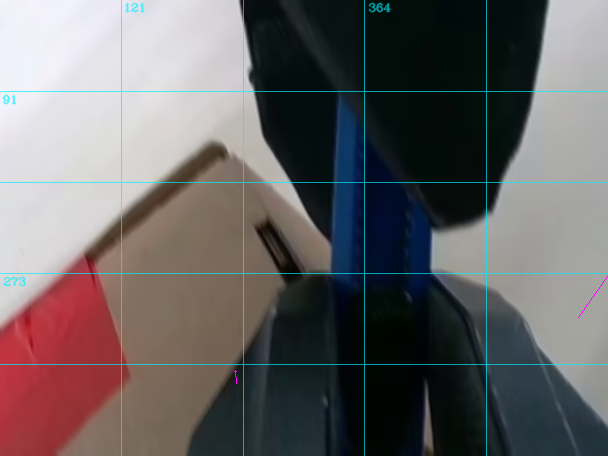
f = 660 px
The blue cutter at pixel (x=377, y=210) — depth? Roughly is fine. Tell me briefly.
I'd estimate 9 centimetres.
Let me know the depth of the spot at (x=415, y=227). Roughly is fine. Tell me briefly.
Its depth is about 9 centimetres.
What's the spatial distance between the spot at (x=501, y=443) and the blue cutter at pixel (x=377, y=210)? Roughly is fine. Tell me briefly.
Best guess: 4 centimetres.
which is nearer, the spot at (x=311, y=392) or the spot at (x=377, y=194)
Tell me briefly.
That would be the spot at (x=311, y=392).
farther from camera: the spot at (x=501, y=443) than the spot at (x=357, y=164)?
no
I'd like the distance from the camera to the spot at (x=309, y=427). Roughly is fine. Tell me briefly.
Depth: 6 centimetres.
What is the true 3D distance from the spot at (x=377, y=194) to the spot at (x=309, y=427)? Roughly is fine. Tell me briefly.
Just about 4 centimetres.
